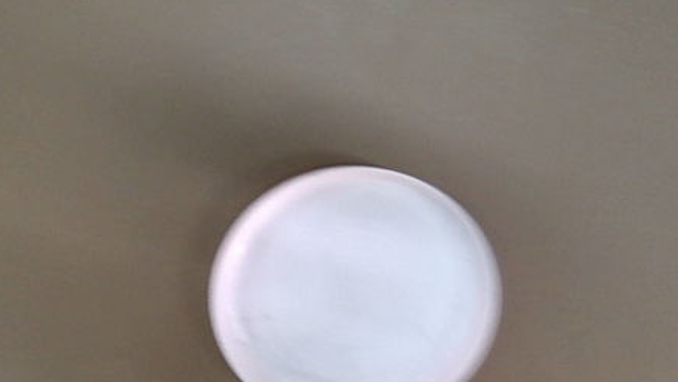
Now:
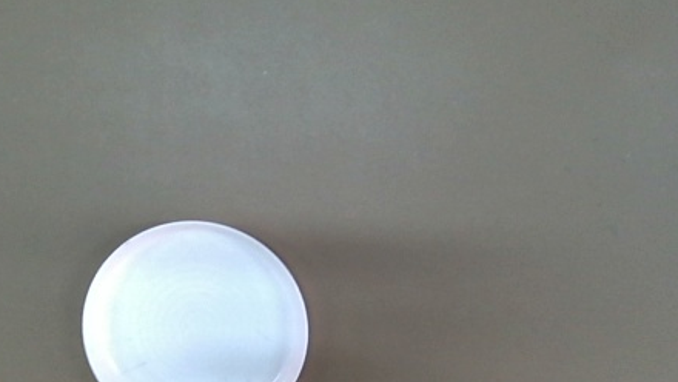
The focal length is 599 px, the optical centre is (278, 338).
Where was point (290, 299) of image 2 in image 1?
[472, 301]
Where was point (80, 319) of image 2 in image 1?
[217, 245]
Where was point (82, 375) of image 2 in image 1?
[192, 304]
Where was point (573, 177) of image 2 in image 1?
out of view
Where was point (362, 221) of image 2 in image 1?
[598, 239]
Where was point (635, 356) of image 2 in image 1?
out of view
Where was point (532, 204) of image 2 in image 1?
out of view
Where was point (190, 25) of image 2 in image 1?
out of view
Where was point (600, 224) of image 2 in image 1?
out of view
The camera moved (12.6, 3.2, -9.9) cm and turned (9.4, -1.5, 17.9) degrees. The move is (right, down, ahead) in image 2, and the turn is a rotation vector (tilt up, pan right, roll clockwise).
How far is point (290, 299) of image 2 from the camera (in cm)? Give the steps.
Same point in image 1: (472, 301)
Lens distortion: small
Without the rotation = (472, 301) rotated by (-9.4, 1.5, -17.9) degrees = (483, 337)
Shift in x = 483 − 290 = 193 px
Pixels from centre = 483 − 278 = 205 px
Depth = (focal length × move right − pixels from centre × move ahead) ÷ shift = (599 × 12.6 − 205 × (-9.9)) ÷ 193 = (7547.4 − (-2029.5)) ÷ 193 = 9576.9 ÷ 193 = 49.6 cm
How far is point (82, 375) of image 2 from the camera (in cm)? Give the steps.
Same point in image 1: (192, 304)
Lens distortion: small
Without the rotation = (192, 304) rotated by (-9.4, 1.5, -17.9) degrees = (216, 427)
Shift in x = 216 − 82 = 134 px
Pixels from centre = 216 − 278 = -62 px
Depth = (focal length × move right − pixels from centre × move ahead) ÷ shift = (599 × 12.6 − (-62) × (-9.9)) ÷ 134 = (7547.4 − 613.8) ÷ 134 = 6933.6 ÷ 134 = 51.7 cm
